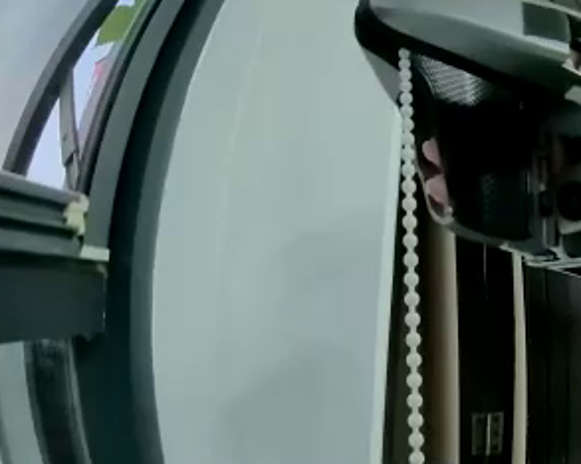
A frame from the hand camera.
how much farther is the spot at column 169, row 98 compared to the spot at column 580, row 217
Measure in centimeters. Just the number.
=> 27.0
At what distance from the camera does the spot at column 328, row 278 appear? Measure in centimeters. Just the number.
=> 26.4
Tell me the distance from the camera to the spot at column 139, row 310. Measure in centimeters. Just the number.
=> 32.0
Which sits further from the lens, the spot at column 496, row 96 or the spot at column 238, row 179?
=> spot at column 238, row 179
